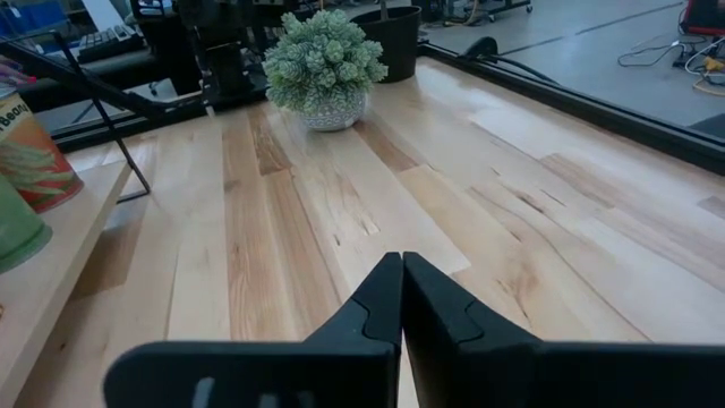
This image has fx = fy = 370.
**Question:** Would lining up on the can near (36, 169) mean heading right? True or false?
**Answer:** false

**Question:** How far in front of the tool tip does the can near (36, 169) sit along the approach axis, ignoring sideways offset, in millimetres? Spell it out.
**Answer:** two hundred twenty-three millimetres

